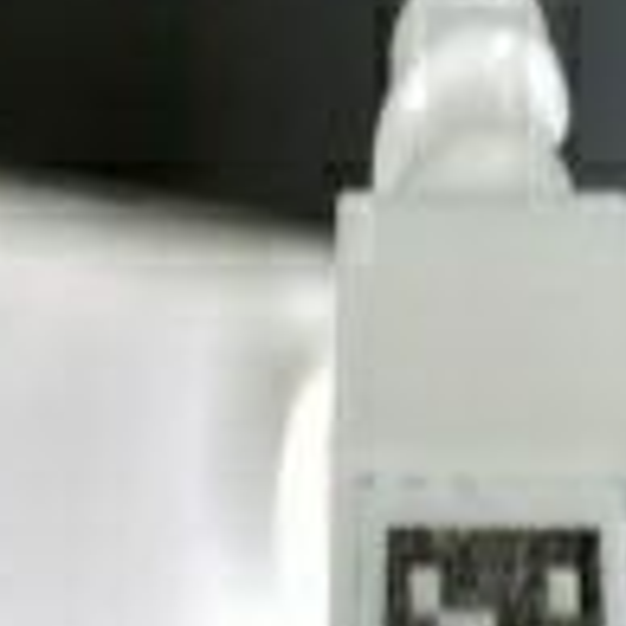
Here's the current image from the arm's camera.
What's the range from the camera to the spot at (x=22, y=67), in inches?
8.3
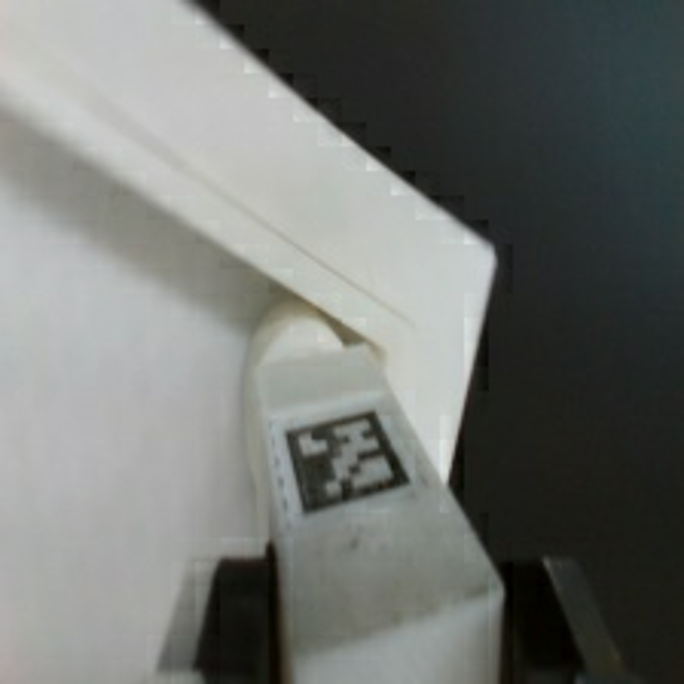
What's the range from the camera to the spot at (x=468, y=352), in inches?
5.7
